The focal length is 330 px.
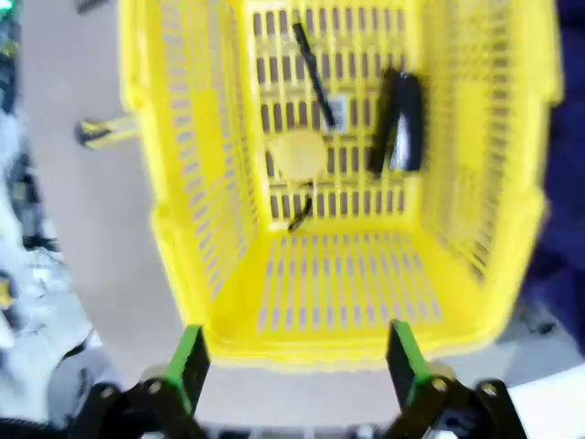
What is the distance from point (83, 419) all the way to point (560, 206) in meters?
0.437

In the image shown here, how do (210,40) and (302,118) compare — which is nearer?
(210,40)

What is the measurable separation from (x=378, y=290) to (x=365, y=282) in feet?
0.058

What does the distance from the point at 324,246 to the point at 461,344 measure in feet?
0.604

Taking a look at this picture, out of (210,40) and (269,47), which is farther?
(269,47)

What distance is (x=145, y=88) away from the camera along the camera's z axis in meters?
0.170

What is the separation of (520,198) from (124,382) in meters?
0.738

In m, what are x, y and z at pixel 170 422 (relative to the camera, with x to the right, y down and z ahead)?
(-0.034, 0.055, 0.078)

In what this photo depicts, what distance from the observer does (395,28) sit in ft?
0.976

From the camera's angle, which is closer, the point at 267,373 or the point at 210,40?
the point at 210,40

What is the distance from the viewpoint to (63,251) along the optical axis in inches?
18.02

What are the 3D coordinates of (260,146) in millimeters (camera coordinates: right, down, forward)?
(-36, -91, 364)

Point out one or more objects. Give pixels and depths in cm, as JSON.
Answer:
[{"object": "pale yellow tape measure", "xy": [300, 155], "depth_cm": 34.3}, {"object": "black stapler", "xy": [398, 122], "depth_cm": 31.3}, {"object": "slim black pen", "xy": [313, 76], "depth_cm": 32.0}]

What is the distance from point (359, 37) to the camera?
12.04 inches

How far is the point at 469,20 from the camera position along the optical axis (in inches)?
7.80

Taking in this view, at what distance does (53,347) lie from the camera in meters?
0.551

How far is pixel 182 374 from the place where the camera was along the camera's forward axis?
10.2cm

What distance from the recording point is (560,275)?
0.339 m
